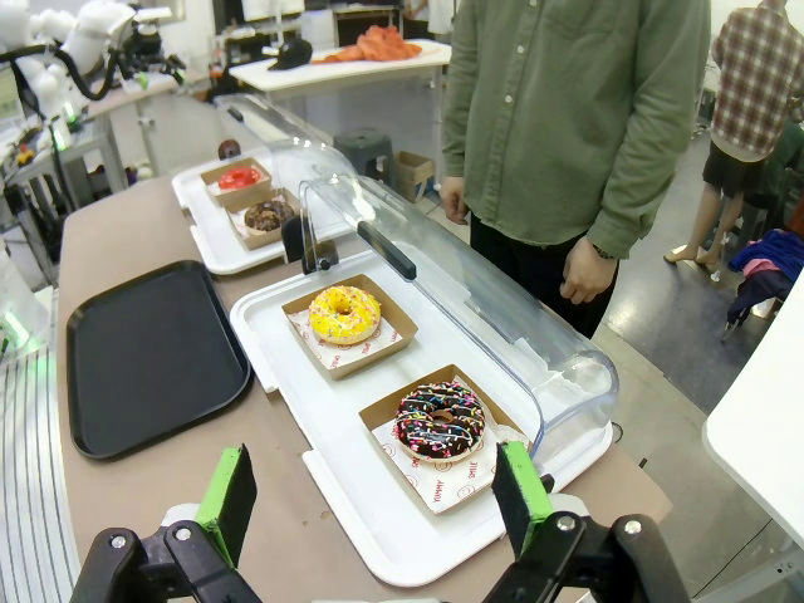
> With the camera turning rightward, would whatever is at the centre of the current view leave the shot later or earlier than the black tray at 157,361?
later
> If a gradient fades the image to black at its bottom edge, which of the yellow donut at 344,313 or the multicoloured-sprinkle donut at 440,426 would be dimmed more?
the multicoloured-sprinkle donut
